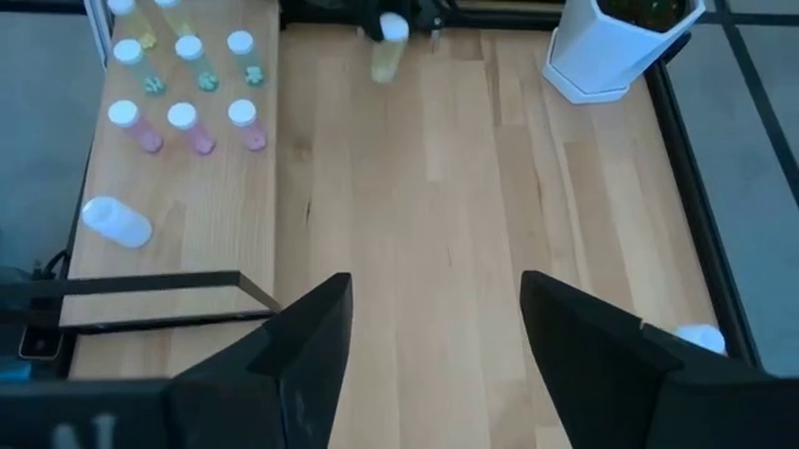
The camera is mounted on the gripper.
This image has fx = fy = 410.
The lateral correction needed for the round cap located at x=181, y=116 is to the left.
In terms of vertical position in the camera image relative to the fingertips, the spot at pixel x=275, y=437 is further down.
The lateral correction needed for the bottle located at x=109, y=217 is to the left.
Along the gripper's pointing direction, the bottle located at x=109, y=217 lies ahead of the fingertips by 9.3 in.
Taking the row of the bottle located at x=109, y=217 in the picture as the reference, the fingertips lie below it.
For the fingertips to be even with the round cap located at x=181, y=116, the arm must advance 11.9 in.
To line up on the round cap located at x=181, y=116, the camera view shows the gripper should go up.
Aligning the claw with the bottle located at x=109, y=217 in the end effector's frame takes 10.5 in to the left and 2.5 in down.
